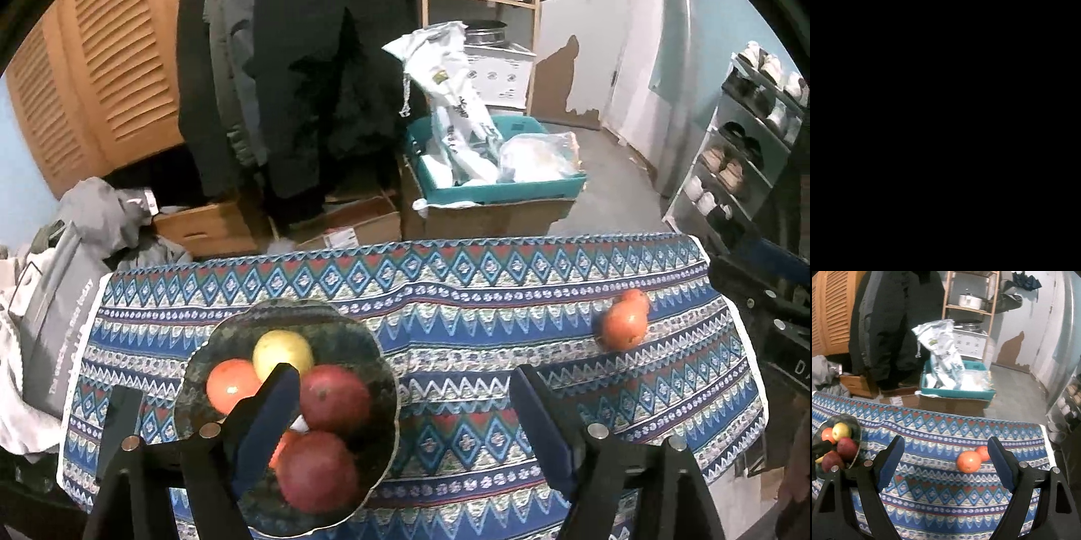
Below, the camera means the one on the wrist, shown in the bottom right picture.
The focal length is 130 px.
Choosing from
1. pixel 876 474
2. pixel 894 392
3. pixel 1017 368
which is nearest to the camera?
pixel 876 474

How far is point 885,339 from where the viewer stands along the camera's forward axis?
1.585 feet

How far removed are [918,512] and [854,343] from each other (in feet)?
2.606

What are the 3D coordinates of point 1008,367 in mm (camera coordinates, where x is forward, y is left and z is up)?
(1587, -868, 528)

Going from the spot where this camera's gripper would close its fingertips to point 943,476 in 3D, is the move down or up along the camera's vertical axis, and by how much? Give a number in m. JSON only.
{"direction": "down", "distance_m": 0.150}

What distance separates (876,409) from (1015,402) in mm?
1152

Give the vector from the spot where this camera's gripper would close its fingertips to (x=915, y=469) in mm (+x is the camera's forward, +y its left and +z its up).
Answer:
(167, 80, -131)

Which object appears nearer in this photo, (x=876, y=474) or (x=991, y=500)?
(x=876, y=474)

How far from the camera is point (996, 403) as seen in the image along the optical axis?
1057mm

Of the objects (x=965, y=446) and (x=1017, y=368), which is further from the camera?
(x=1017, y=368)

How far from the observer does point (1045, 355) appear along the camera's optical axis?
1226mm

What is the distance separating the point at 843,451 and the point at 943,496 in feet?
0.929

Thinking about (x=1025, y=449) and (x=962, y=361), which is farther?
(x=962, y=361)

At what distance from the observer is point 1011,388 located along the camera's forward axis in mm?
1267

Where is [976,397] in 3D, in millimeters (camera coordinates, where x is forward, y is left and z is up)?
(581, -139, 37)

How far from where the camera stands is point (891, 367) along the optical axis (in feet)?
2.103

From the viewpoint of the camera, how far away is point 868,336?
1.540 feet

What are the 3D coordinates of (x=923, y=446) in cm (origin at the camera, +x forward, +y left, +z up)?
(34.6, 6.4, -11.5)

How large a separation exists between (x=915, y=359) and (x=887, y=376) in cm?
17.5

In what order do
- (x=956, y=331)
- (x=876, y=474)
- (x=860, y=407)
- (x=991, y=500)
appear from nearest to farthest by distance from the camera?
(x=876, y=474) → (x=991, y=500) → (x=860, y=407) → (x=956, y=331)

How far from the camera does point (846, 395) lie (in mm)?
813

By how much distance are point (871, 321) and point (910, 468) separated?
616 mm

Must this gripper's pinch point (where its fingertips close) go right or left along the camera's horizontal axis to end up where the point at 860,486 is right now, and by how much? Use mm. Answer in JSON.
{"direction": "left", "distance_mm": 48}

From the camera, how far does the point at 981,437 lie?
1.248ft

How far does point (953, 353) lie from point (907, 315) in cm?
31.6

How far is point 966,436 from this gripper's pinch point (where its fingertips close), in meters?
0.263

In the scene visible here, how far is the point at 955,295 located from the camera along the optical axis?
0.664m
